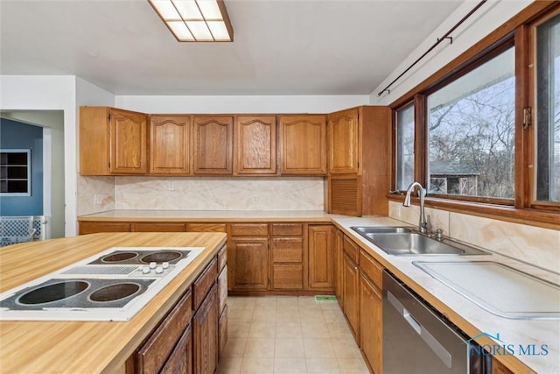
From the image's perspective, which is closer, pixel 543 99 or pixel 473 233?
pixel 543 99

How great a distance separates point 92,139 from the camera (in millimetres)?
2955

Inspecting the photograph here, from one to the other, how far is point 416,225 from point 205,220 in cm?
210

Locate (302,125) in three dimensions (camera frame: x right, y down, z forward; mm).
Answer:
(274, -753, 3193)

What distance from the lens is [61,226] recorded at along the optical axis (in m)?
3.81

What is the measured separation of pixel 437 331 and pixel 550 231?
69 centimetres

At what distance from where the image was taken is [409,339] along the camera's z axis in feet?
3.72

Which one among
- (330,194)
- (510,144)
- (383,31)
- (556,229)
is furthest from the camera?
(330,194)

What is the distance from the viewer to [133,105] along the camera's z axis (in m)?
3.52

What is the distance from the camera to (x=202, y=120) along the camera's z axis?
321 cm

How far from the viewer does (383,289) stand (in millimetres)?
1418

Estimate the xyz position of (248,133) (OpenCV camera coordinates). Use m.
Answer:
(-0.39, -0.66, 3.21)

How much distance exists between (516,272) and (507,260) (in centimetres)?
17

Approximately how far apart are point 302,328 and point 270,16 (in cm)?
250

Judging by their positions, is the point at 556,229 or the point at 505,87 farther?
the point at 505,87

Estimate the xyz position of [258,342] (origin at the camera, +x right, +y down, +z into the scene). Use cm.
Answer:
(-17, 125, 208)

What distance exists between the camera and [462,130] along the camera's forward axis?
73.2 inches

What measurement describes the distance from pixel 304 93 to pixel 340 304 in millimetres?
2538

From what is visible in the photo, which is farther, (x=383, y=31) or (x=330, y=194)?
(x=330, y=194)

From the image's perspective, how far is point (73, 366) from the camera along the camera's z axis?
56 centimetres

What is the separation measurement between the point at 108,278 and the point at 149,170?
2.44m

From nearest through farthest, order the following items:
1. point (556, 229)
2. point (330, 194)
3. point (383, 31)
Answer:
point (556, 229) → point (383, 31) → point (330, 194)

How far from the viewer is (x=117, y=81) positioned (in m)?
3.02
